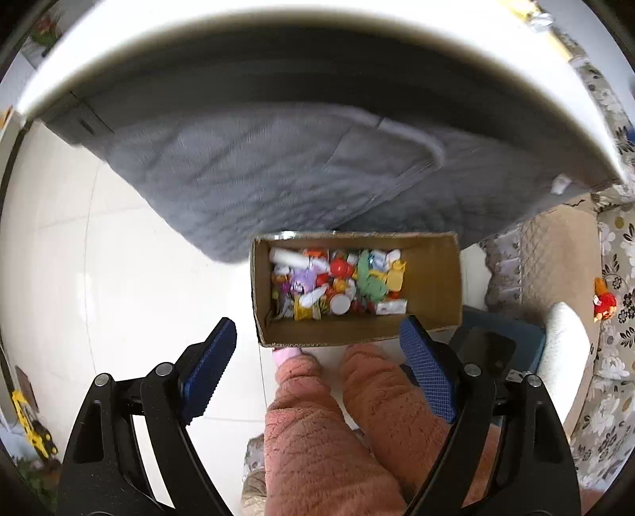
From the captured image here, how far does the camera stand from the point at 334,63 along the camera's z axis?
3.82 inches

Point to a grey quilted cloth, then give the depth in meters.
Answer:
(257, 159), 0.209 meters

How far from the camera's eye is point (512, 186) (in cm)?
25.1

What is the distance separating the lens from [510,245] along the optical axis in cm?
69.8

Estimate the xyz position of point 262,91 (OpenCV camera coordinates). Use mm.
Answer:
(-34, -99, 119)

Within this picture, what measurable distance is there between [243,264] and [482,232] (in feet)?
2.180

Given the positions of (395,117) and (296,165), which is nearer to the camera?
(395,117)

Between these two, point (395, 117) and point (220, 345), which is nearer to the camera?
point (220, 345)

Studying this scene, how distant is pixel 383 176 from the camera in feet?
0.813

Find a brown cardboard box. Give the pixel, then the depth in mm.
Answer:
[433,278], 515 mm

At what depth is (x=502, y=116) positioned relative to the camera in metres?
0.119

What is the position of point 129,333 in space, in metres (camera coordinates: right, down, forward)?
(-0.704, 0.280, 0.674)

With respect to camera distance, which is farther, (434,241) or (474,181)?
(434,241)

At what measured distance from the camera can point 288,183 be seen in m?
0.269

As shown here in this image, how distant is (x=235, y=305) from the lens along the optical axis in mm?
732

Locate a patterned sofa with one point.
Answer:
(611, 357)

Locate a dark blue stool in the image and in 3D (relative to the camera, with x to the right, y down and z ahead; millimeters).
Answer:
(496, 341), at (475, 226, 502)

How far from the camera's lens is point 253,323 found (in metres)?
0.732

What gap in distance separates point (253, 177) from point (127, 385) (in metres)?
0.229

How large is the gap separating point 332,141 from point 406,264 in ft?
1.730

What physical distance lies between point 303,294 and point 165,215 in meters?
0.404
